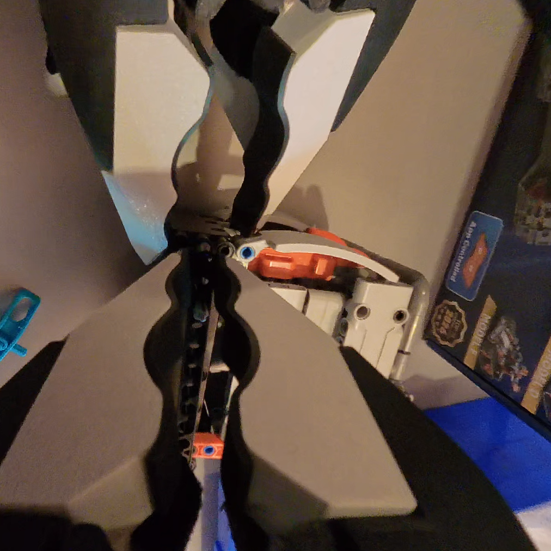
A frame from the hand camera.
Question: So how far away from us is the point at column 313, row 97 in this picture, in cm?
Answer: about 14.0 centimeters

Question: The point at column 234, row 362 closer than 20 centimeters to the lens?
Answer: yes

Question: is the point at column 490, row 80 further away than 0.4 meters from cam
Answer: no

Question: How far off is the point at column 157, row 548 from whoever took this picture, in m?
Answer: about 0.167 meters

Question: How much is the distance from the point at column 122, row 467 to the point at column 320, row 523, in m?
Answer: about 0.030 meters

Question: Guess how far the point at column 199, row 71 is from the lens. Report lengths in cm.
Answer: about 11.1 centimeters

